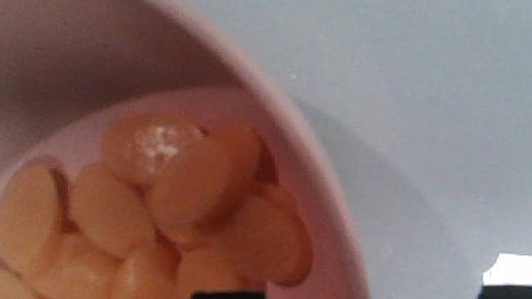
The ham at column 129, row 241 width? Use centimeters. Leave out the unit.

2.1

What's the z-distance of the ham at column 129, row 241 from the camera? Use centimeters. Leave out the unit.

15.4

